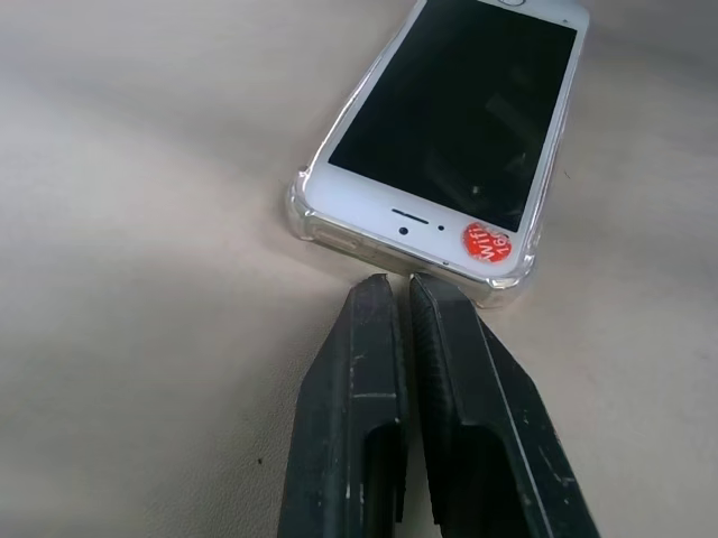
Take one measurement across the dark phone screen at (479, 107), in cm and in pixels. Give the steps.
Physical size ≈ 4.9 cm
Edges: (382, 72), (546, 131)
Size in the image = √((546 − 382)² + (131 − 72)²) = 174 px
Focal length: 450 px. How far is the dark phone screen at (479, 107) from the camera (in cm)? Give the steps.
Distance from the camera = focal length × physical size / size in the image = 450 × 4.9 / 174 = 12.7 cm
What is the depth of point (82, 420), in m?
0.085
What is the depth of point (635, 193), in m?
0.122
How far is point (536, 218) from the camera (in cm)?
10.8
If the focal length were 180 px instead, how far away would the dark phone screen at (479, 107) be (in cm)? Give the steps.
Distance from the camera = focal length × physical size / size in the image = 180 × 4.9 / 174 = 5.1 cm
